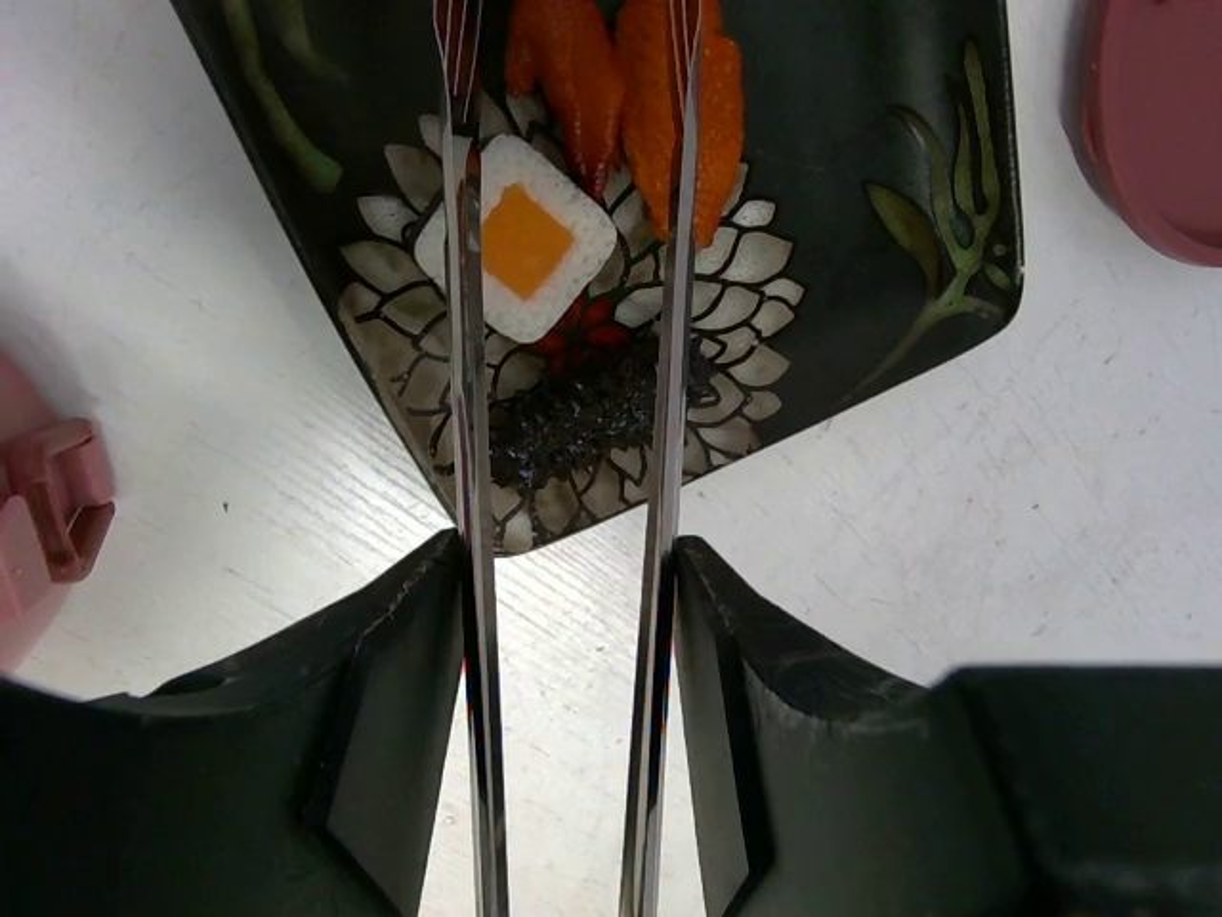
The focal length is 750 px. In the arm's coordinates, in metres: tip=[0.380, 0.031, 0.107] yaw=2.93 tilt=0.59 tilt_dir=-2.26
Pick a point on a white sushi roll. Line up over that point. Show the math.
White sushi roll: at (520, 237)
Where the gripper would land: (509, 441)
Gap right in the image: about 0.004 m
Gap up in the image: about 0.055 m
Image right, in the arm's axes = (cos(yaw), sin(yaw)) = (cos(2.93), sin(2.93)) = (-0.978, 0.210)
Image up, in the arm's axes = (-sin(yaw), cos(yaw)) = (-0.210, -0.978)
Move = gap right * image right + gap up * image up = 0.004 * (-0.978, 0.210) + 0.055 * (-0.210, -0.978) = (-0.015, -0.053) m
New position = tip + move = (0.380, 0.031) + (-0.015, -0.053) = (0.365, -0.022) m
Length of the move = sqrt((-0.015)^2 + (-0.053)^2) = 0.055 m
Lined up before the move (within 0.02 m)? 0.055 >= 0.02, so no
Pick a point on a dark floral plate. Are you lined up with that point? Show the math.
Dark floral plate: at (860, 230)
Where the gripper would land: (509, 441)
Gap right in the image: about 0.112 m
Gap up in the image: about 0.055 m
Image right, in the arm's axes = (cos(yaw), sin(yaw)) = (cos(2.93), sin(2.93)) = (-0.978, 0.210)
Image up, in the arm's axes = (-sin(yaw), cos(yaw)) = (-0.210, -0.978)
Move = gap right * image right + gap up * image up = 0.112 * (-0.978, 0.210) + 0.055 * (-0.210, -0.978) = (-0.121, -0.030) m
New position = tip + move = (0.380, 0.031) + (-0.121, -0.030) = (0.259, 0.001) m
Length of the move = sqrt((-0.121)^2 + (-0.030)^2) = 0.125 m
Lined up (within 0.02 m)? 0.125 >= 0.02, so no
